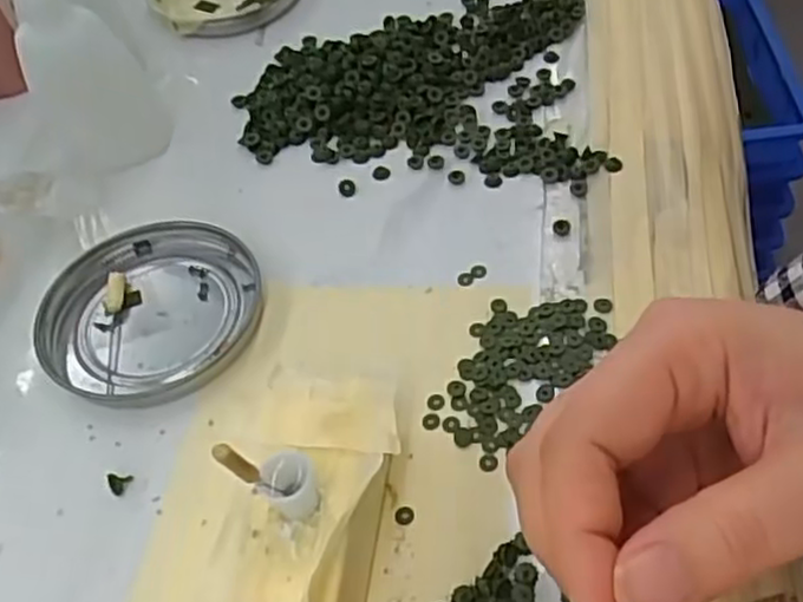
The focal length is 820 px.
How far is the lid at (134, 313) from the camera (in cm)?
30.2
